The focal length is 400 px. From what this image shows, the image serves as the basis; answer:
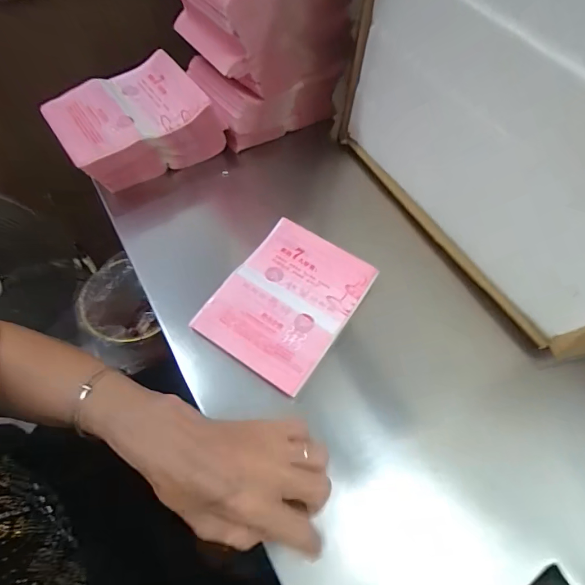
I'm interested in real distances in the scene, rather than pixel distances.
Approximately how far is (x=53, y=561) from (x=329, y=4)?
589 millimetres

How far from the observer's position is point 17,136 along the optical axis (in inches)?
31.85

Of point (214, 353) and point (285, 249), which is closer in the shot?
point (285, 249)

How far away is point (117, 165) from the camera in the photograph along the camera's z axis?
0.44m

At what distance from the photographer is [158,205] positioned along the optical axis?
19.54 inches

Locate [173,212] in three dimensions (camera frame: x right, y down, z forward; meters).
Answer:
(-0.156, -0.105, 0.524)

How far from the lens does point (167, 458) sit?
0.27 meters

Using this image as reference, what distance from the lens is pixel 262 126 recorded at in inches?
20.27

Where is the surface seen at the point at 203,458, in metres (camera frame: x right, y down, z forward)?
(-0.061, 0.113, 0.272)

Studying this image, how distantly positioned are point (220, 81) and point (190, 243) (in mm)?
323

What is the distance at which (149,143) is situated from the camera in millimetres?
437

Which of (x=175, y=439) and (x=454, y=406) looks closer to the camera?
(x=175, y=439)

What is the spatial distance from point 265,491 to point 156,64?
19.09 inches

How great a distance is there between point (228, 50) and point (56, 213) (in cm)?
69.2

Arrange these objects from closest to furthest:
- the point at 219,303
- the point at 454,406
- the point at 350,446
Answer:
the point at 219,303 → the point at 454,406 → the point at 350,446

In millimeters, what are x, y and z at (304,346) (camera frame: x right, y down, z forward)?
(11, 52, 383)

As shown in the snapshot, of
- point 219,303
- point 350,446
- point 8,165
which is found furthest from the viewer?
point 8,165

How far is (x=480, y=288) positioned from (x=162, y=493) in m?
0.37

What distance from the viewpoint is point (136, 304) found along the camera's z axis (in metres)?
0.96

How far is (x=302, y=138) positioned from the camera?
0.56m

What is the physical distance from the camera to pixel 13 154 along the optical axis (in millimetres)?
832

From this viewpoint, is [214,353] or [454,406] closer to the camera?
[454,406]

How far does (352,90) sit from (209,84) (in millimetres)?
182
